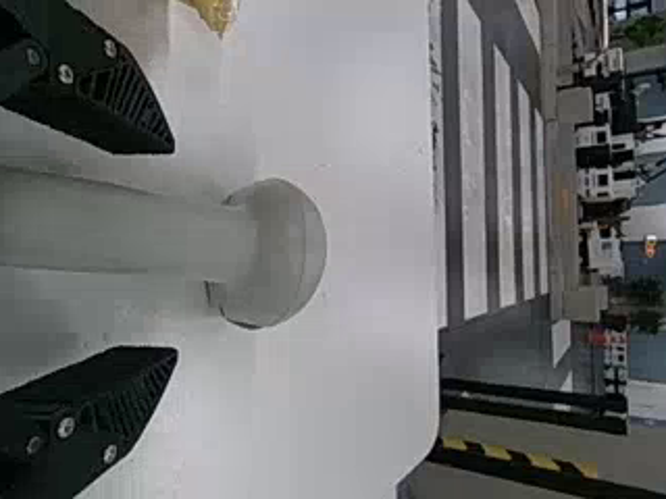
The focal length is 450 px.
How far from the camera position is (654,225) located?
1223.2 centimetres

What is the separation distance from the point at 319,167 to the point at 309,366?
14.0cm

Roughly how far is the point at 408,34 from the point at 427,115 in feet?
0.28

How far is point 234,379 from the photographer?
25.1 cm

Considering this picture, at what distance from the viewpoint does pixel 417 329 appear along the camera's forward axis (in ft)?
1.49

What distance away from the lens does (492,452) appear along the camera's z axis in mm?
1952

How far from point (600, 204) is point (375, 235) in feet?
32.06

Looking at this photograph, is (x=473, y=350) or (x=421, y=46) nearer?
(x=421, y=46)

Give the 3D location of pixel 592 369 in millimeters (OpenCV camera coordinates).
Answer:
(6062, 2805, 10571)

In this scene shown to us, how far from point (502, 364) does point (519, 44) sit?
10.671 feet

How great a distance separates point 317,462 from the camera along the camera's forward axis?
31.3 centimetres

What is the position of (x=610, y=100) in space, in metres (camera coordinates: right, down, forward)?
(4.975, -2.670, 8.063)

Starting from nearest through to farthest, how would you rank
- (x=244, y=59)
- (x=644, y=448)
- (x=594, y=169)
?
(x=244, y=59), (x=644, y=448), (x=594, y=169)

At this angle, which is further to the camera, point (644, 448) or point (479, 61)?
point (479, 61)

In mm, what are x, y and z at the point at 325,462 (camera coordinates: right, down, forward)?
(-5, 152, 321)

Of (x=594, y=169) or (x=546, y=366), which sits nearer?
(x=546, y=366)

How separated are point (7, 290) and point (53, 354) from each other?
30mm

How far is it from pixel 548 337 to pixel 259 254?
6.17 meters

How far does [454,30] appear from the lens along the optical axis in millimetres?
2954

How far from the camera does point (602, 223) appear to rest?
8.14 meters

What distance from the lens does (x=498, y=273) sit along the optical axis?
3.70 m

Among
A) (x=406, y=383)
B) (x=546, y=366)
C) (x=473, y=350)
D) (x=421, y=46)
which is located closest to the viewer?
(x=406, y=383)

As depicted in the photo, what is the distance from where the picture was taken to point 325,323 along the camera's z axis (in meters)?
0.33
